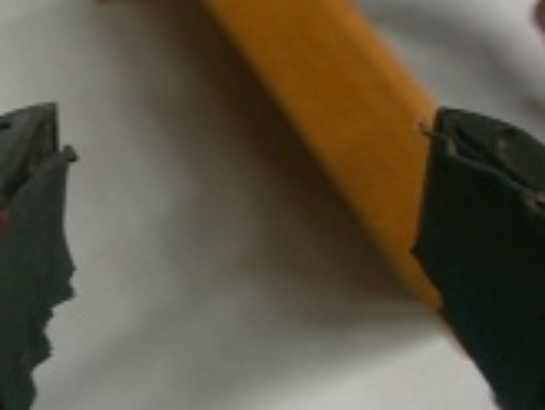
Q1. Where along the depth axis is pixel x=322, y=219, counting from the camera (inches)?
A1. around 8.8 inches

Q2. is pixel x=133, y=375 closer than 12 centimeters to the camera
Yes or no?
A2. no

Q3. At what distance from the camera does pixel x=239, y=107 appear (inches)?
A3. around 9.2 inches

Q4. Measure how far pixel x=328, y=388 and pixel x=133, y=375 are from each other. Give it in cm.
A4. around 5.2 centimeters

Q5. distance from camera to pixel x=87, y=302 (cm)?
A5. around 17.4 centimeters

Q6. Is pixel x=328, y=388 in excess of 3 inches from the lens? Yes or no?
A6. yes

